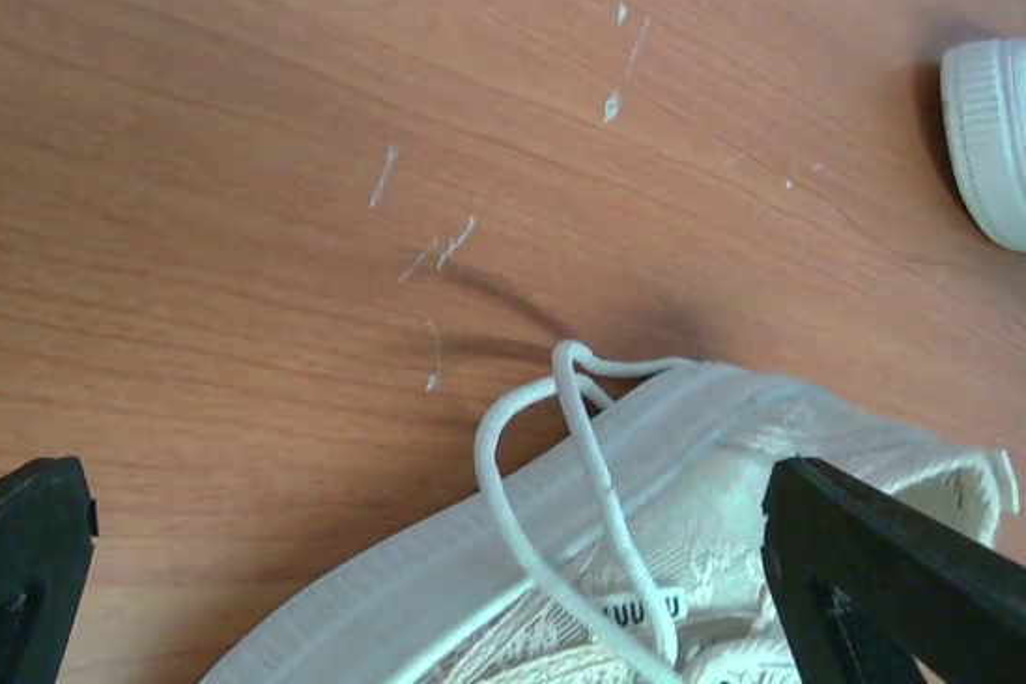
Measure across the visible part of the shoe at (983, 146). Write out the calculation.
Physical size ≈ 9.4 cm
Edges: (983, 42), (983, 230)
Apparent size = 230 − 42 = 188 px
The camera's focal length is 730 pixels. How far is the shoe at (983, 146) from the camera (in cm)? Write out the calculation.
Depth = focal length × physical size / apparent size = 730 × 9.4 / 188 = 36.5 cm
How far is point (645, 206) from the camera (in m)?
0.261
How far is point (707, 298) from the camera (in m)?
0.271
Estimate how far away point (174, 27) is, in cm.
18.6
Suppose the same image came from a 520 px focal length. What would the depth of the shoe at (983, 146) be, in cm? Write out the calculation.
Depth = focal length × physical size / apparent size = 520 × 9.4 / 188 = 26.0 cm
